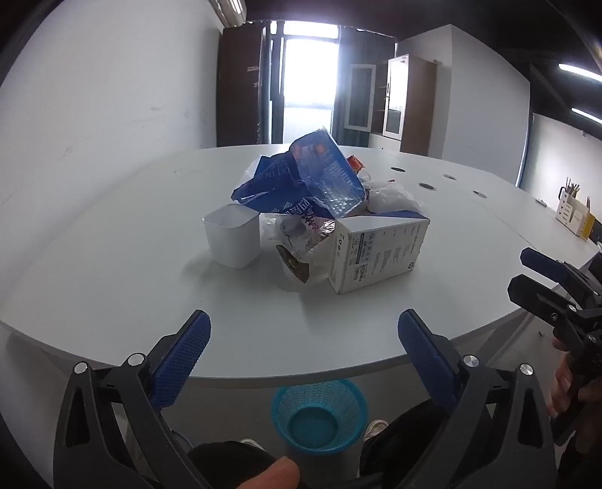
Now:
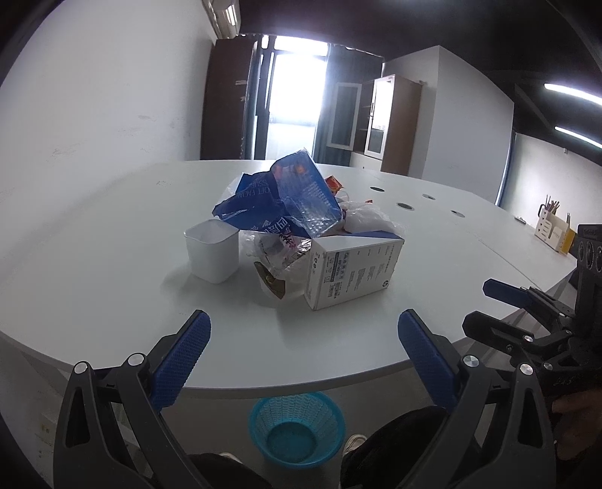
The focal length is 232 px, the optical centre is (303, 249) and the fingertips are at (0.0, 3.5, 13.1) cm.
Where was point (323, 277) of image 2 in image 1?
[348, 259]
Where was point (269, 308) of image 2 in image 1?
[293, 292]
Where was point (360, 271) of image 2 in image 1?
[385, 253]
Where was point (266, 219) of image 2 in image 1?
[288, 201]
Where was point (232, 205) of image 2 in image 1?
[251, 188]
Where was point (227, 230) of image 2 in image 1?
[247, 214]
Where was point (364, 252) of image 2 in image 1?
[389, 232]
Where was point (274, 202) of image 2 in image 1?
[295, 183]
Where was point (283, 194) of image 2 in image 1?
[304, 174]
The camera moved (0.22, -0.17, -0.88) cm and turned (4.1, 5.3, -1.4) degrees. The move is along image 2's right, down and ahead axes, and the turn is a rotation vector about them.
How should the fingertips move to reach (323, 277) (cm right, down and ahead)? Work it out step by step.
Match in image 1: (348, 259)
Lens distortion: small
Without the rotation = (348, 259) rotated by (-4.1, -5.3, 1.4) degrees = (326, 276)
Disparity in x = 326 − 323 = 3 px, too small to triangulate
Depth ≈ 23.5 cm
Right of the camera = (x − centre x) × depth / focal length = (323 − 303) × 23.5 / 232 = 2.0 cm
Down from the camera = (y − centre y) × depth / focal length = (277 − 249) × 23.5 / 232 = 2.8 cm
Offset = (right, down, depth) − fingertips = (2.0, 2.8, 23.5) − (0.0, 3.5, 13.1) = (2.0, -0.7, 10.4) cm
Between the fingers? no
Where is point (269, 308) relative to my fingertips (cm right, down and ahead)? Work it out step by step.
Match in image 1: (293, 292)
Lens distortion: small
Without the rotation = (293, 292) rotated by (-4.1, -5.3, 1.4) degrees = (270, 309)
Disparity in x = 270 − 269 = 1 px, too small to triangulate
Depth ≈ 25.4 cm
Right of the camera ≈ -3.8 cm
Down from the camera ≈ 6.6 cm
Offset = (right, down, depth) − fingertips = (-3.8, 6.6, 25.4) − (0.0, 3.5, 13.1) = (-3.8, 3.1, 12.3) cm
Between the fingers? no
